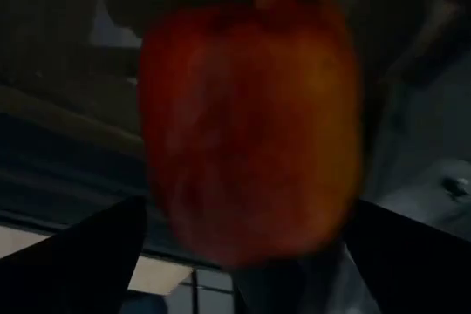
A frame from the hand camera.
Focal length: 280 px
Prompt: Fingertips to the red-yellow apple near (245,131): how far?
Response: 4.6 cm

